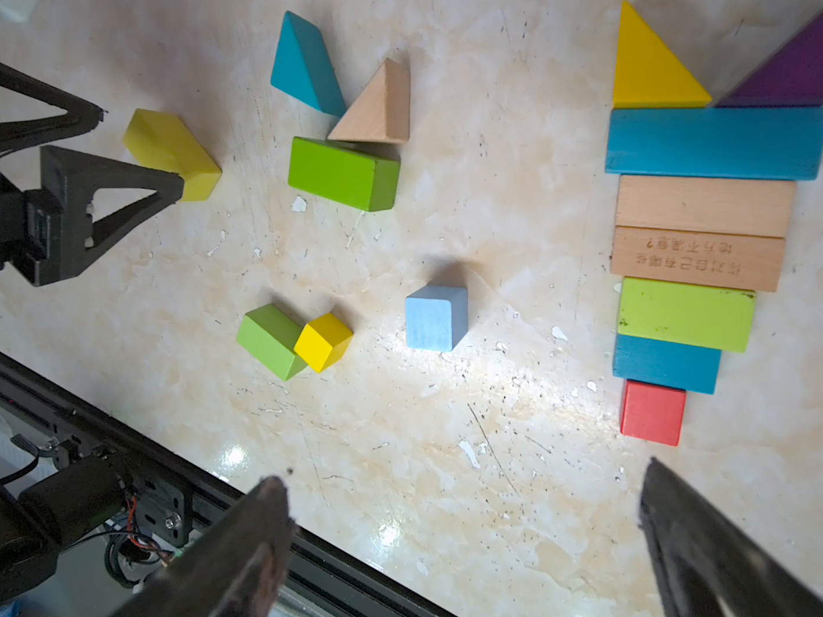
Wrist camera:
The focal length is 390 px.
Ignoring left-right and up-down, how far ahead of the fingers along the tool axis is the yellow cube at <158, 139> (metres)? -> Approximately 0.224 m.
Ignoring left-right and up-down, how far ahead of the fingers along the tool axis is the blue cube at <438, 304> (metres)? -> Approximately 0.136 m.
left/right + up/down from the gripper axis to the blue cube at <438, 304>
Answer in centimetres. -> Shift 1.9 cm left and 3.1 cm down.
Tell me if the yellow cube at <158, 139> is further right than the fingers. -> Nope
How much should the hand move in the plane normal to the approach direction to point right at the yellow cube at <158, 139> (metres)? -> Go 0.222 m left and 0.042 m up.
